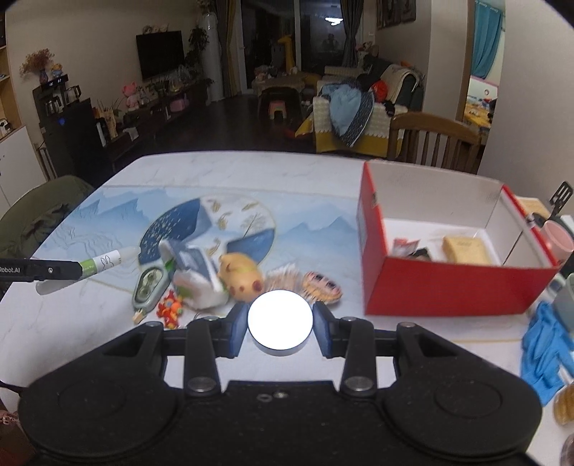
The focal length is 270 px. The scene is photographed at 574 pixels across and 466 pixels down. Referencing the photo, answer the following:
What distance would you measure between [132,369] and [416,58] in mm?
2512

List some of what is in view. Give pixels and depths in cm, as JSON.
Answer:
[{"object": "white round disc", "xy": [280, 319], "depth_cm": 13.7}]

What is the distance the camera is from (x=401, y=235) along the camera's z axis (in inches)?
16.62

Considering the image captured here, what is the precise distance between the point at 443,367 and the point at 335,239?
374mm

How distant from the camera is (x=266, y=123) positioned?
307.6cm

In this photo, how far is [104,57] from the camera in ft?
6.42

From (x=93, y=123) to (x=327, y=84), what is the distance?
2225mm

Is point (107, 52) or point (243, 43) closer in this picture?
point (107, 52)

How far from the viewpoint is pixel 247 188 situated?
1.804ft

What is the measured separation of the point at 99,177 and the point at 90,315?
7.947 ft

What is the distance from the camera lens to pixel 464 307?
282 mm

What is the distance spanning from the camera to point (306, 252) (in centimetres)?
40.6

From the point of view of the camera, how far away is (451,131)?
91.7 centimetres

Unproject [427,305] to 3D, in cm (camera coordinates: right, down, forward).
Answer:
(17.9, 7.6, 28.9)

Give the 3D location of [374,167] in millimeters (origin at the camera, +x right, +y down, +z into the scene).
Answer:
(146, -122, 395)

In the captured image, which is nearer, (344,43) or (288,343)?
(288,343)

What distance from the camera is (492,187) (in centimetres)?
36.5

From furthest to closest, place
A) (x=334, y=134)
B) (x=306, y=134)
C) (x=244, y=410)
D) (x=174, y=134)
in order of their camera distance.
(x=174, y=134), (x=306, y=134), (x=334, y=134), (x=244, y=410)
